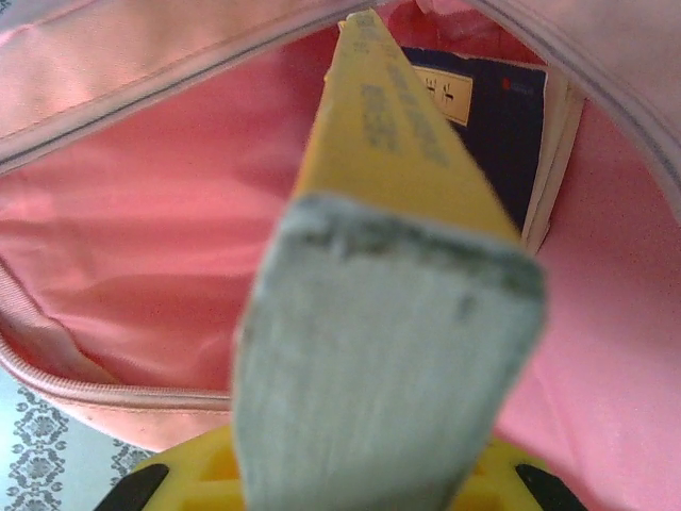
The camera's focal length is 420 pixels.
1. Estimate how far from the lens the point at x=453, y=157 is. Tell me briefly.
The depth is 2.4 inches.
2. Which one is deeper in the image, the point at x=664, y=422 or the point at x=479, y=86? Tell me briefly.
The more distant is the point at x=479, y=86.
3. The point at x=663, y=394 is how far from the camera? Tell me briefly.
It's roughly 8.1 inches from the lens.
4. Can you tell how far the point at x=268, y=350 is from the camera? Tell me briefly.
About 1.9 inches from the camera.
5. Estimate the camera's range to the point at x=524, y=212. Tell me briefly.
9.0 inches from the camera.
